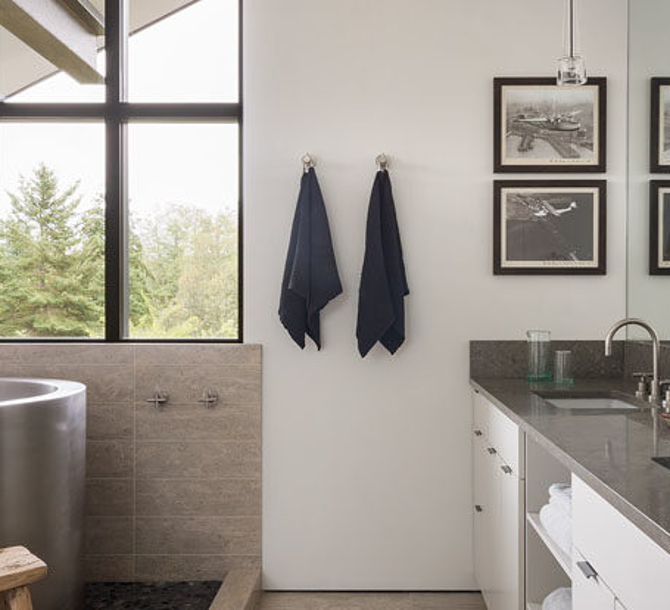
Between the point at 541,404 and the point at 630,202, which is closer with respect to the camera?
the point at 541,404

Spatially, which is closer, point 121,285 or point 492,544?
point 492,544

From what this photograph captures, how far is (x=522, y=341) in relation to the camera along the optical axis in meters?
3.08

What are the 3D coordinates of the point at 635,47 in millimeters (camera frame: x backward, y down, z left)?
(-3011, -996, -1167)

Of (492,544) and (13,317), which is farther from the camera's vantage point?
(13,317)

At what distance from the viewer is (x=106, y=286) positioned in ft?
10.3

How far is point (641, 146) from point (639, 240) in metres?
0.36

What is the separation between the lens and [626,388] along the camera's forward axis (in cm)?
282

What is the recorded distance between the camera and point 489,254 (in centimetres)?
309

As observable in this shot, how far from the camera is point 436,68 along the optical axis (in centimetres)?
309

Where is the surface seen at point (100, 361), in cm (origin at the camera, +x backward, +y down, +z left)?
(-306, 23, 95)

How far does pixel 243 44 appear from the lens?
10.2 ft

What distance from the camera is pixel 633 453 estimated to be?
5.23ft

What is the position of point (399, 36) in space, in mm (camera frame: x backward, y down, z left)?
(-3098, -1075, -259)

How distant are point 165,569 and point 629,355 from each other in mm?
2074

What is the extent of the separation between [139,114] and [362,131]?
93 centimetres

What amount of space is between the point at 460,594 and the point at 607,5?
2429 millimetres

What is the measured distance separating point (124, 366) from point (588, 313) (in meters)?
1.89

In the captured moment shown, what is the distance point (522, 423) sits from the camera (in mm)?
2036

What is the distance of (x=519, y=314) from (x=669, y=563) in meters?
2.10

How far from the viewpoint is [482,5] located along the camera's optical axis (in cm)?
310
